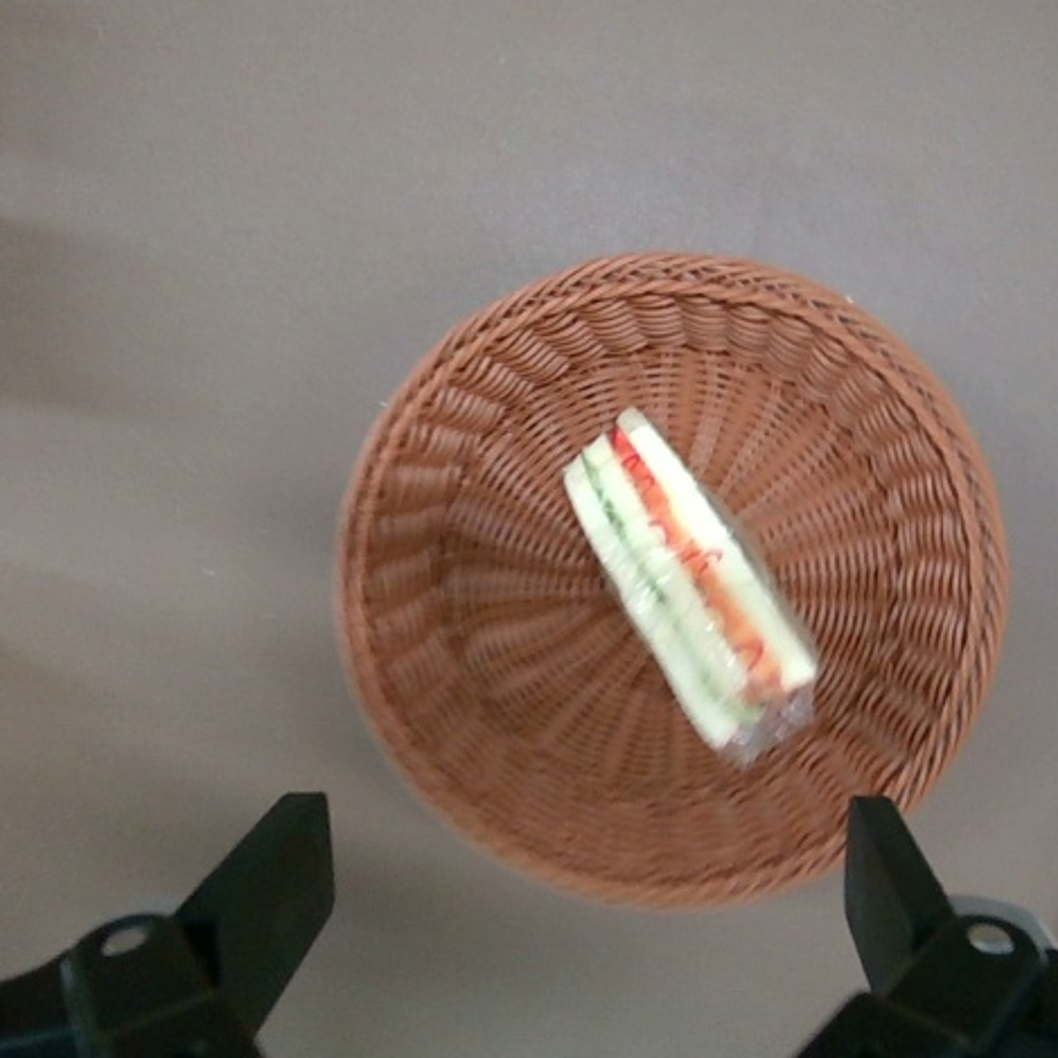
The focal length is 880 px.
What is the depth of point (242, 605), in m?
0.44
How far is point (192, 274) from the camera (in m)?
0.42
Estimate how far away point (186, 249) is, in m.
0.41
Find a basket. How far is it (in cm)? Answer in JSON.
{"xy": [524, 693], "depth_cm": 43.3}
